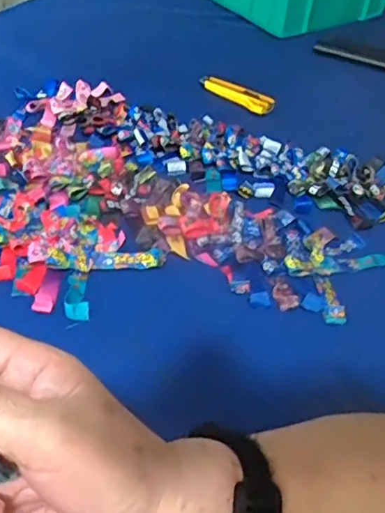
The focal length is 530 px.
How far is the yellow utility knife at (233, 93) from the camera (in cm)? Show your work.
Edges: (199, 81), (273, 108)
Physical size across the view ≈ 12.8 cm
Size in pixels = √((273 − 199)² + (108 − 81)²) = 79 px
Depth = focal length × physical size ÷ size in pixels = 530 × 12.8 ÷ 79 = 85.9 cm
